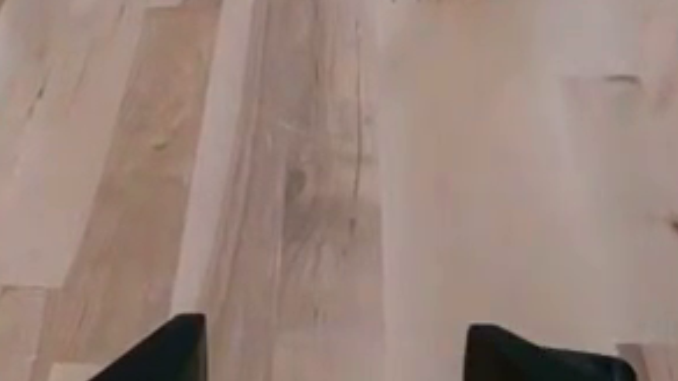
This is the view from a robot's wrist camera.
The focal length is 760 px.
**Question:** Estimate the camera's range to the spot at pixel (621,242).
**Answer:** about 33.4 cm

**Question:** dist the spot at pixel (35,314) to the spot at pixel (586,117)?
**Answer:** about 27.4 cm

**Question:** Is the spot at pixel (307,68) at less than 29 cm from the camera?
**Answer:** nope

